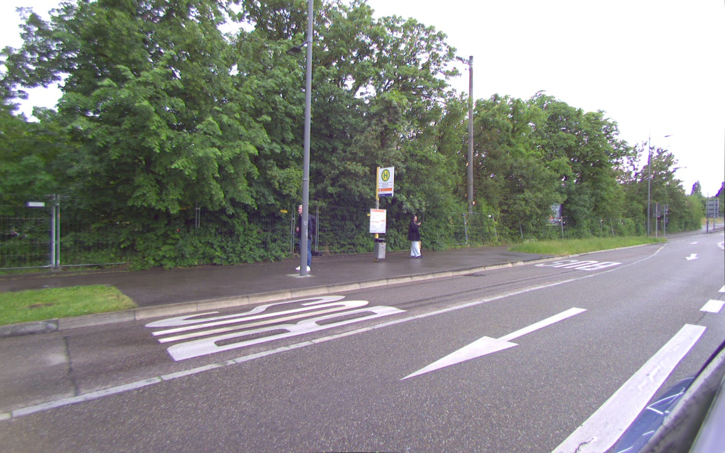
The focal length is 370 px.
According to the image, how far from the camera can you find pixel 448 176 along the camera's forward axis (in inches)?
838

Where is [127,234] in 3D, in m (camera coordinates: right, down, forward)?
(-6.53, 0.33, 10.64)

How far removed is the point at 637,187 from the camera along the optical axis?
156 ft

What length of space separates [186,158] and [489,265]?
10371 mm

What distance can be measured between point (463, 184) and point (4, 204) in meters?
25.6

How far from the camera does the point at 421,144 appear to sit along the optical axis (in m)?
18.8

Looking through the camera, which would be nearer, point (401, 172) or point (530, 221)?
point (401, 172)

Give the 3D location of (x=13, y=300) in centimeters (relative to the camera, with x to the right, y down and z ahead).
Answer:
(-603, 132, 656)

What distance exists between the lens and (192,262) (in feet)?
37.5

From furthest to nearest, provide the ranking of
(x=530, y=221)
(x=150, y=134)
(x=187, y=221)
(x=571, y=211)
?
(x=571, y=211) > (x=530, y=221) > (x=187, y=221) > (x=150, y=134)

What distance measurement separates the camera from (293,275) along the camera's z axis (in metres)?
10.00

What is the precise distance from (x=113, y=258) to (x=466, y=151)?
25777 mm

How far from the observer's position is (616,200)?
3968 cm

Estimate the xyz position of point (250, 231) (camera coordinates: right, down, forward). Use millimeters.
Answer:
(-3751, 333, 13064)

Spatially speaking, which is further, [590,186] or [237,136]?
[590,186]

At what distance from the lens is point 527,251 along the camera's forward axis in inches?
752

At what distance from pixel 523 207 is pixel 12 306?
85.0 feet

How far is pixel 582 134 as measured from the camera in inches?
1357

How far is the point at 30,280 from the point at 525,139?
30.5m

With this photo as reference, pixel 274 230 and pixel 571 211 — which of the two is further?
pixel 571 211

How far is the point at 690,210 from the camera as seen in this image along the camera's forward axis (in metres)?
64.8

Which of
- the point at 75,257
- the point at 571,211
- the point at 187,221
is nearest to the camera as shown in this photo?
the point at 75,257

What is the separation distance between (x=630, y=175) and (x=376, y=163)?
4440 cm
